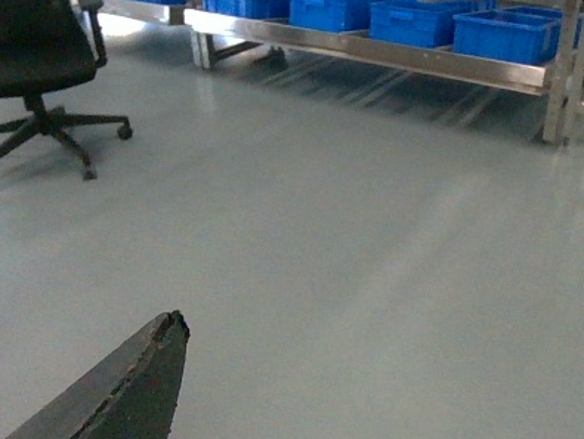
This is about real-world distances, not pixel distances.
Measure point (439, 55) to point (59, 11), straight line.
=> 1.49 m
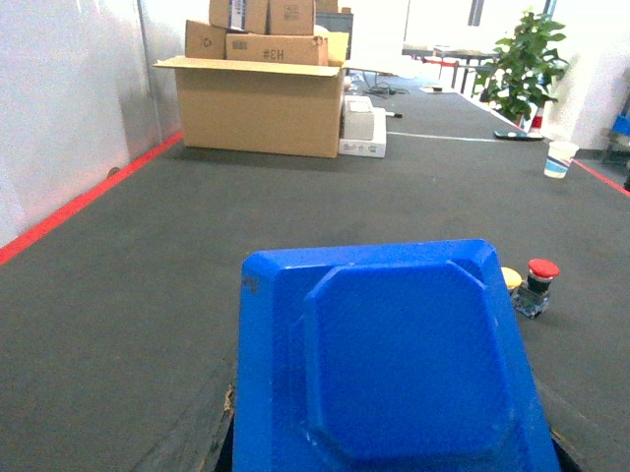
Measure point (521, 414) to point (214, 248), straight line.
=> 0.68 m
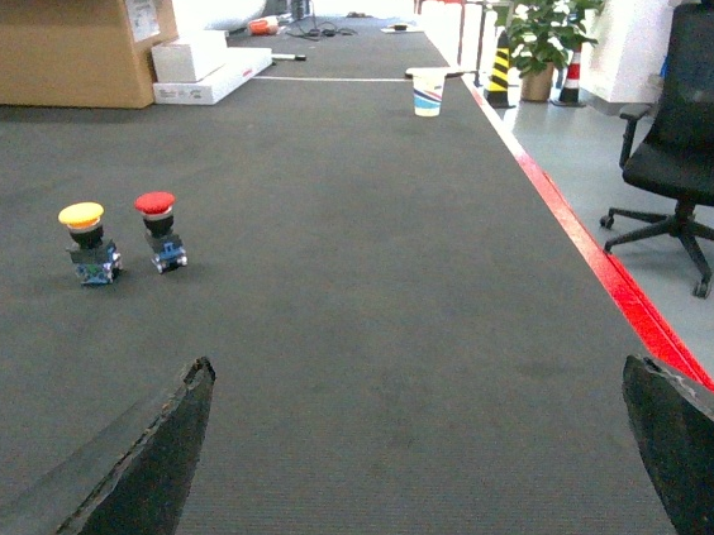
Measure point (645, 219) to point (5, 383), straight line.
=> 2.43 m
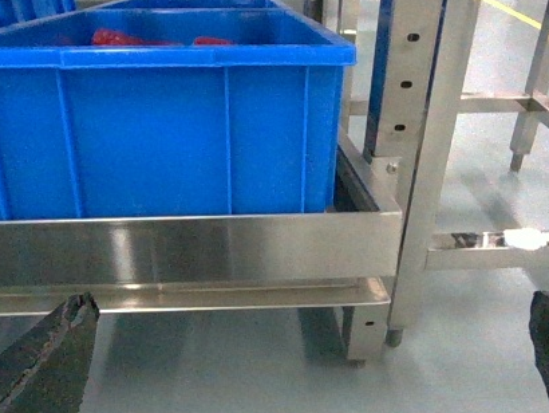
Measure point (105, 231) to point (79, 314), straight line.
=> 0.42 m
